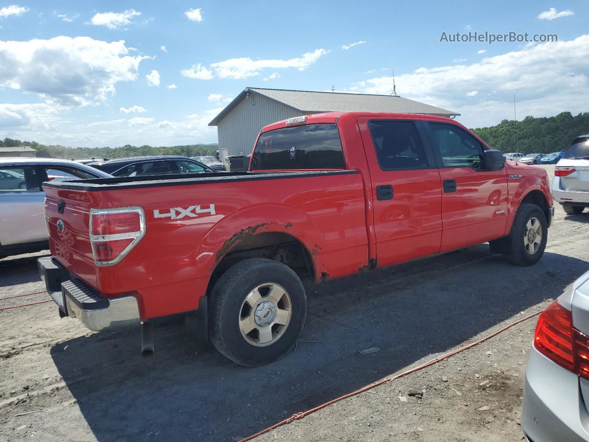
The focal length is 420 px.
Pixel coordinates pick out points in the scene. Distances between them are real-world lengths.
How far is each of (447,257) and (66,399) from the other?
5.17 m

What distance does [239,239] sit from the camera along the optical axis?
3158 mm

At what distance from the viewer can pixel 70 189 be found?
297 cm

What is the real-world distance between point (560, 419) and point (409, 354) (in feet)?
5.91

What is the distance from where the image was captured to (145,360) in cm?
351

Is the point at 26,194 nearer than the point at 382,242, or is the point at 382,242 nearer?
the point at 382,242

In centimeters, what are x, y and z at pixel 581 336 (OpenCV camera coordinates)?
(118, 48, 174)

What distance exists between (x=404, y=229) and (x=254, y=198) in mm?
1741

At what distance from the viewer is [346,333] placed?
3893 millimetres

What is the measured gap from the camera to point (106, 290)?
2.71 metres

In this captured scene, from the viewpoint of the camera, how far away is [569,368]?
1.74m

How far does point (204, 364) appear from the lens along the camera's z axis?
11.2ft

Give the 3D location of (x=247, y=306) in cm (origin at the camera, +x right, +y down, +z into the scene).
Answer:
(-36, 66, 324)

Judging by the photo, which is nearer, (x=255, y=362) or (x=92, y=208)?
(x=92, y=208)

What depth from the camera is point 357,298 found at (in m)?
4.77

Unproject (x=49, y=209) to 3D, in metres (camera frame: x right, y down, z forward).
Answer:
(-2.08, -0.10, 3.58)

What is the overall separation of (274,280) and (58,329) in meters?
2.45

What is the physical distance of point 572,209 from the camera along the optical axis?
980 centimetres

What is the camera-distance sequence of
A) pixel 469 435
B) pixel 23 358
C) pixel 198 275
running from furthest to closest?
pixel 23 358 > pixel 198 275 > pixel 469 435

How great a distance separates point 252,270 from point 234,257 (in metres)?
0.36

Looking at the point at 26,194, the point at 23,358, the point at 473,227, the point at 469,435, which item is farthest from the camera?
the point at 26,194

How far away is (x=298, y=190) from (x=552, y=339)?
207 centimetres

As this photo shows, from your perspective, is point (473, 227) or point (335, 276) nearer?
point (335, 276)
